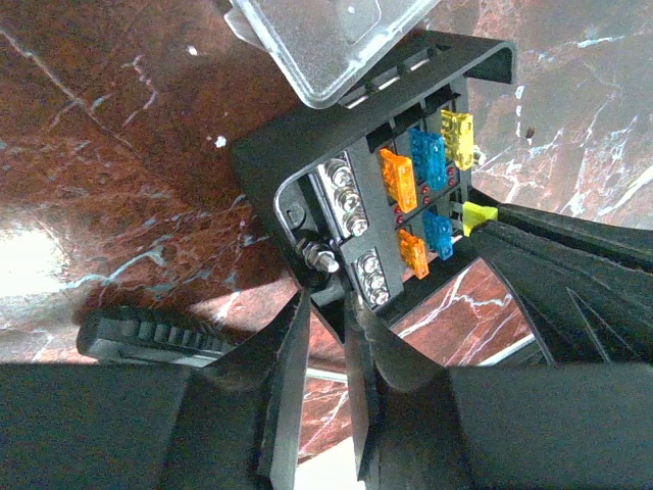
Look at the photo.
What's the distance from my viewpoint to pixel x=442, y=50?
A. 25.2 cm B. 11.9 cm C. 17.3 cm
B

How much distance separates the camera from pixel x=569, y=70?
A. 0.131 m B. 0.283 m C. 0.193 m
C

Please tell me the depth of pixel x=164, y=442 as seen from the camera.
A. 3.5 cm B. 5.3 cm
A

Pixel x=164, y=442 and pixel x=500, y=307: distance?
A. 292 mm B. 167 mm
A

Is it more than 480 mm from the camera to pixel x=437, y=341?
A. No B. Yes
A

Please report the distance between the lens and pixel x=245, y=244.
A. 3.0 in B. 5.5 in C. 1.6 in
B

